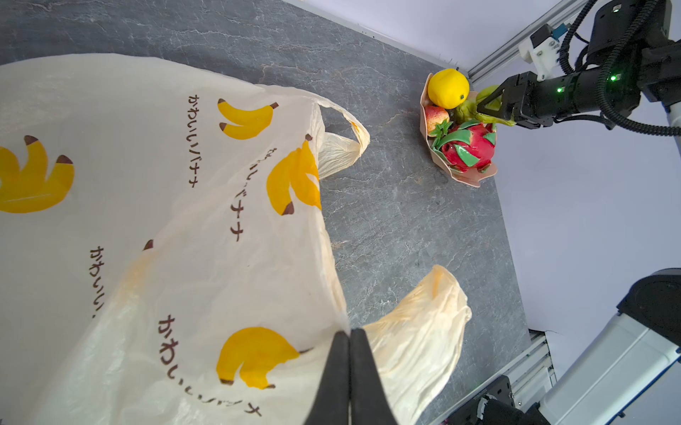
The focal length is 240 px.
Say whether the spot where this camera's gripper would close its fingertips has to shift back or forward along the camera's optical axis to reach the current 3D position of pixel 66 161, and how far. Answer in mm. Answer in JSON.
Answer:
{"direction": "forward", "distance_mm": 125}

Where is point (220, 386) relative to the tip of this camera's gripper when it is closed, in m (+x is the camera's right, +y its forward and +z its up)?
(-0.057, 0.019, -0.027)

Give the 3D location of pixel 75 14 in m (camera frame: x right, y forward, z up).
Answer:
(-0.307, 0.273, 0.208)

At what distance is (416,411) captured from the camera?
5.15 inches

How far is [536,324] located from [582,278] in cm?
16.9

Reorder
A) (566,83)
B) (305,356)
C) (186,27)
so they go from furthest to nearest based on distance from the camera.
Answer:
(566,83) → (186,27) → (305,356)

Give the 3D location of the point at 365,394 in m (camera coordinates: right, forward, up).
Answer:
(0.006, 0.065, -0.047)

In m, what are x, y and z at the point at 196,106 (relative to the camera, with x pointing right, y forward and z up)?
(-0.142, 0.231, 0.093)

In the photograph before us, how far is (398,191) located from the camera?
47.4 cm

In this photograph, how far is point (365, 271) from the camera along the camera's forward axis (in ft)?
1.311

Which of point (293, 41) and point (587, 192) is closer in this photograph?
point (293, 41)

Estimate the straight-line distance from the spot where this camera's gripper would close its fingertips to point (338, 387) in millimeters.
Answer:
28

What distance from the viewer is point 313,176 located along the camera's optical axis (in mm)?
147

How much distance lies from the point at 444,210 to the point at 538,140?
0.326m

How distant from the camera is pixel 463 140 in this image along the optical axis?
46.7 centimetres

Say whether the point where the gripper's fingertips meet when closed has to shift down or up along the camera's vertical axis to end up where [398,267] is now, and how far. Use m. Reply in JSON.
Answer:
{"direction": "down", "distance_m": 0.048}

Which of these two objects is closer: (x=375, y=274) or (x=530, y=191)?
(x=375, y=274)

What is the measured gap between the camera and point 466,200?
584 mm

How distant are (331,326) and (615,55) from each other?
1.522 feet

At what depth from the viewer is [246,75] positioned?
0.361 metres

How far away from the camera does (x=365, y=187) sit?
435mm

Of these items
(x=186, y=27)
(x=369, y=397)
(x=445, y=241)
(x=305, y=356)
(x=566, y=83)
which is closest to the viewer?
(x=369, y=397)

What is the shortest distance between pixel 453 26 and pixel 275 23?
0.433 m

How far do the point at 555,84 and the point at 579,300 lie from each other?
19.76 inches

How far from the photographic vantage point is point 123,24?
0.966ft

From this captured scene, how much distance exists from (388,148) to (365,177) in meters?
0.090

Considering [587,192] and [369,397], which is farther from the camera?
[587,192]
